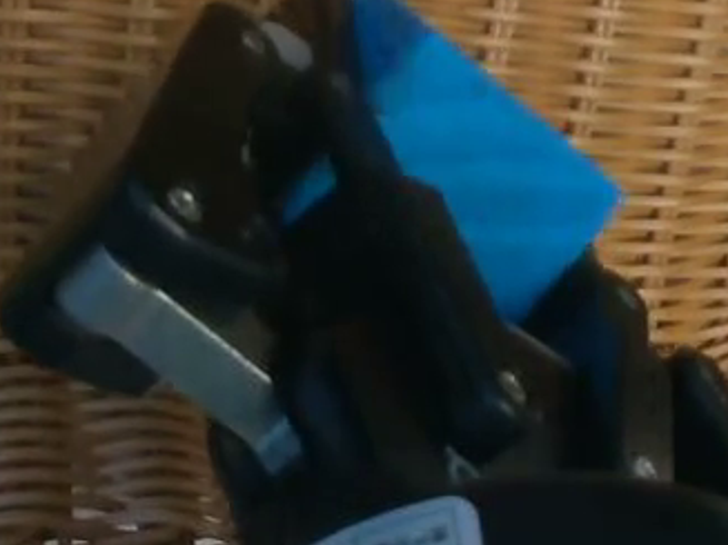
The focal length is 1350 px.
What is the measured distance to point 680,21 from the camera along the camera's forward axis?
308 mm

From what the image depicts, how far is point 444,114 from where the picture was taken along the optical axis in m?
0.212

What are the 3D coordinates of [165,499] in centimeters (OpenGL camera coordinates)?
(-4.1, -4.7, -27.8)

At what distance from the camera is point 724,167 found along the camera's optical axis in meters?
0.323

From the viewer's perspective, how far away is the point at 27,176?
0.280 meters

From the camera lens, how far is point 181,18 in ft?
0.912

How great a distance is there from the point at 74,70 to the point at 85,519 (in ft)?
0.302

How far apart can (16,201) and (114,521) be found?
70mm

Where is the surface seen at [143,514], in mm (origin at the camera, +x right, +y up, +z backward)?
(-45, -50, -274)

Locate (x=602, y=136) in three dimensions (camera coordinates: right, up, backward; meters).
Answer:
(0.053, 0.030, -0.312)

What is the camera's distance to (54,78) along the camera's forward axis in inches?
10.85

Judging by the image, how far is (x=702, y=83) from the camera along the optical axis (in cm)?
31.4

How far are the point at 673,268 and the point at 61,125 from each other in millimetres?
146

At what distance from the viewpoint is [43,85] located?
275 mm

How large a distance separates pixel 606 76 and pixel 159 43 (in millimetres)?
100

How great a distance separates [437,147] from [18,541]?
0.119m

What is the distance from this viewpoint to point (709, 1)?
1.012ft
